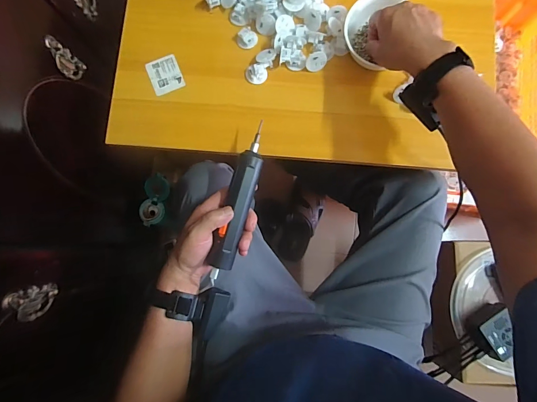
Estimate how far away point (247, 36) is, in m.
0.53
